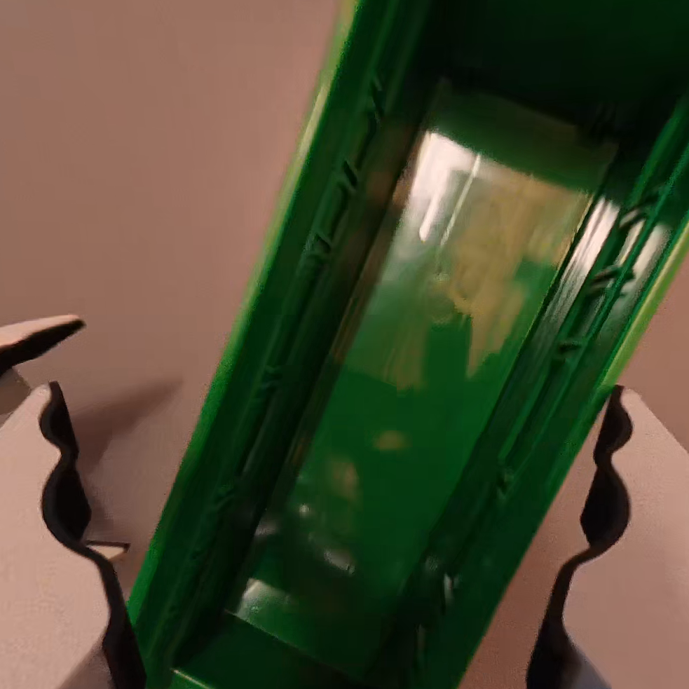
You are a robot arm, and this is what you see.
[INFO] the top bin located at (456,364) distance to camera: 0.26 m
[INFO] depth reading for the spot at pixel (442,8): 0.21 m
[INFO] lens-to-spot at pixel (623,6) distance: 0.18 m
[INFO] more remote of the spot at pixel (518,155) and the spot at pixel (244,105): the spot at pixel (244,105)
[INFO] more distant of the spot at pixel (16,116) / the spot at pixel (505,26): the spot at pixel (16,116)
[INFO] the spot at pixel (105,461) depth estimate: 0.38 m
